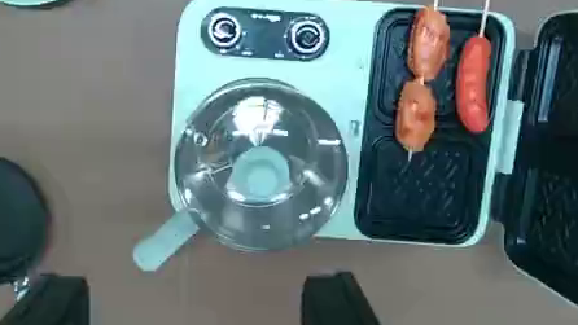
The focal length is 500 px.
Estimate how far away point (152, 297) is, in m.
0.632
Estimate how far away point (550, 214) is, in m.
0.478
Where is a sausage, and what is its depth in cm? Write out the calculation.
Location: (473, 69)
Edges: (472, 131), (474, 36)
Size in the image = √((474 − 472)² + (131 − 36)²) = 95 px
Real size ≈ 9.9 cm
Distance from the camera = focal length × real size ÷ size in the image = 500 × 9.9 ÷ 95 = 52.1 cm
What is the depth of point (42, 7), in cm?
58.5
